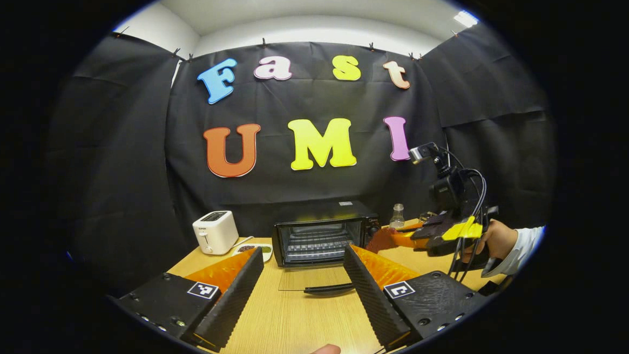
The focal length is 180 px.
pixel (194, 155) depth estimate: 29 in.
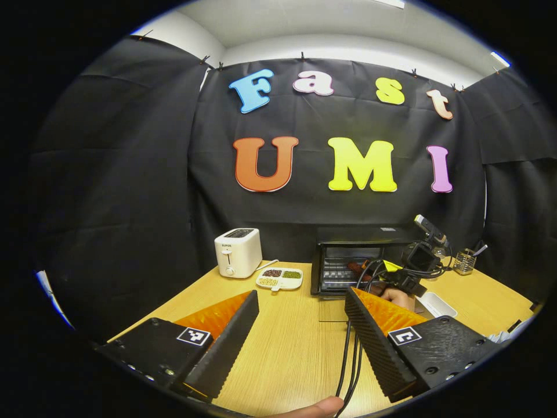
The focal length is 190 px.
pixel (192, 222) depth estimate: 35 in.
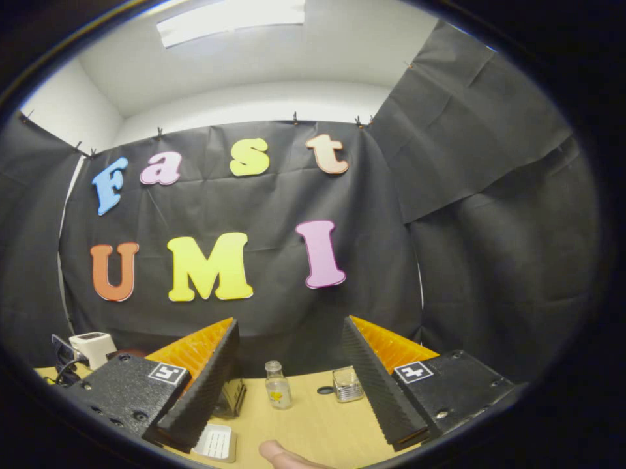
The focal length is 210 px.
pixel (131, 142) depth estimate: 30 in.
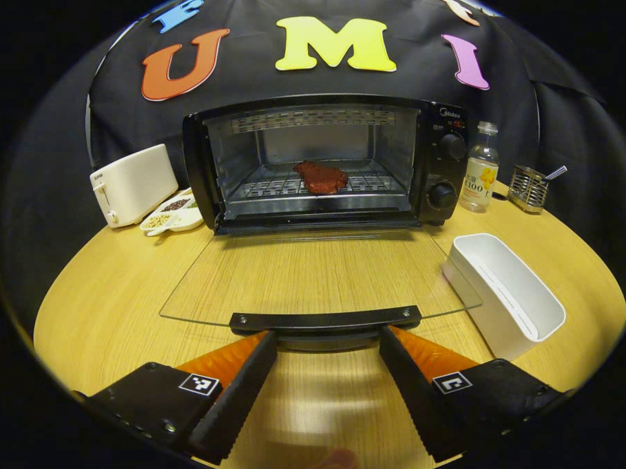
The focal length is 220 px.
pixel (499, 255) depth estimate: 7 in.
